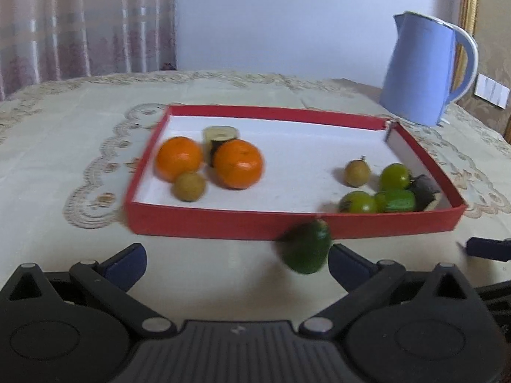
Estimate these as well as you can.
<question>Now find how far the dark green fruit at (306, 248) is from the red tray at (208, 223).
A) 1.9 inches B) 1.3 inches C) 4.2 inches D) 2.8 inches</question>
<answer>D</answer>
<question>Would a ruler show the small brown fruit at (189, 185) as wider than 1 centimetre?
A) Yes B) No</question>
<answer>A</answer>
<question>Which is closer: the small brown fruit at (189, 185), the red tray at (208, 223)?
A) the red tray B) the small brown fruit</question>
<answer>A</answer>
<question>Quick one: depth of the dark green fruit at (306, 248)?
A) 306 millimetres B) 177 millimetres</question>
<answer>B</answer>
